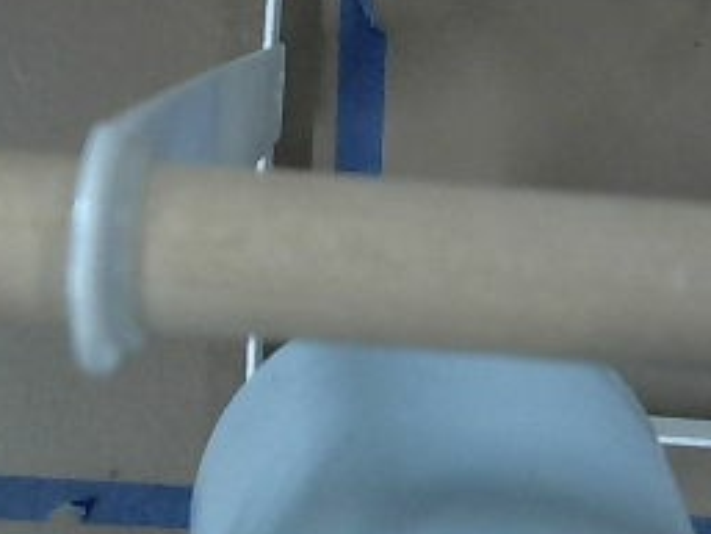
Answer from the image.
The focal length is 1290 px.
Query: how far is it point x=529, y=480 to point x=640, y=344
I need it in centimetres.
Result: Approximately 5.0 centimetres.
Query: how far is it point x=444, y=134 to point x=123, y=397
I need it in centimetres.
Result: Approximately 8.9 centimetres.
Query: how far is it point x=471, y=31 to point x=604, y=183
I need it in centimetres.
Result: Approximately 4.2 centimetres.
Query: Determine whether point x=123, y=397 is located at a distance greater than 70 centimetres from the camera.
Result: no
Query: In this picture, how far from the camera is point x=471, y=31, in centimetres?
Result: About 25.8 centimetres.
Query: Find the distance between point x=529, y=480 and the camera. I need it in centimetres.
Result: It's 14.4 centimetres away.
